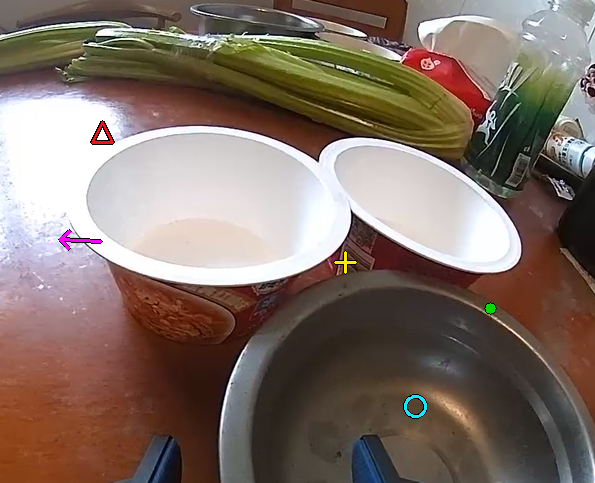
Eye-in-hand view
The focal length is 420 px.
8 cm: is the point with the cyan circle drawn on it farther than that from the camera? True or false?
true
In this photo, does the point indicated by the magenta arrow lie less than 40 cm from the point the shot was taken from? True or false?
true
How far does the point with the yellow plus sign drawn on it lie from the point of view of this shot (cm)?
19.9
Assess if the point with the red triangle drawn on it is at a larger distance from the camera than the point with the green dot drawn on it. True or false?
true
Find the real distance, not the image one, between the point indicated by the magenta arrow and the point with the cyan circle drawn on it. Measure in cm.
18.9
